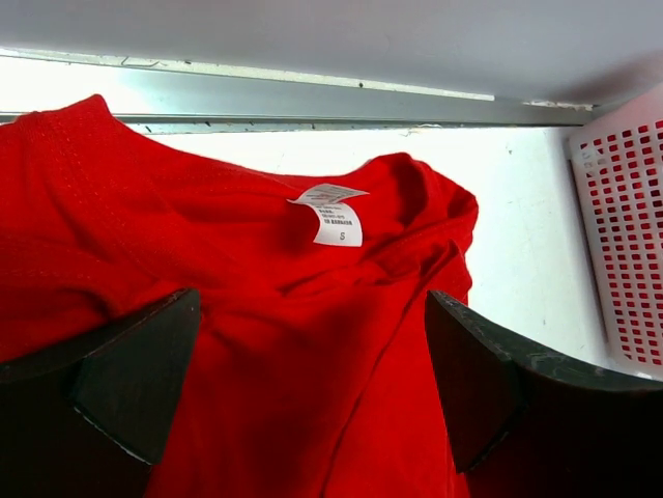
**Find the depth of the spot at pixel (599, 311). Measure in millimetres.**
464mm

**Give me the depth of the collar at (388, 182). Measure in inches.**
9.1in

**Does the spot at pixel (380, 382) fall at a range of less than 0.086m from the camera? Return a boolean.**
False

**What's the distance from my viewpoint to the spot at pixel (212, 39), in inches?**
6.8in

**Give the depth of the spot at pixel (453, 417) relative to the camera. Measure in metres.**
0.116m

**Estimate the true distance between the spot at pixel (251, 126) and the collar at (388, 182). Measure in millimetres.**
82mm

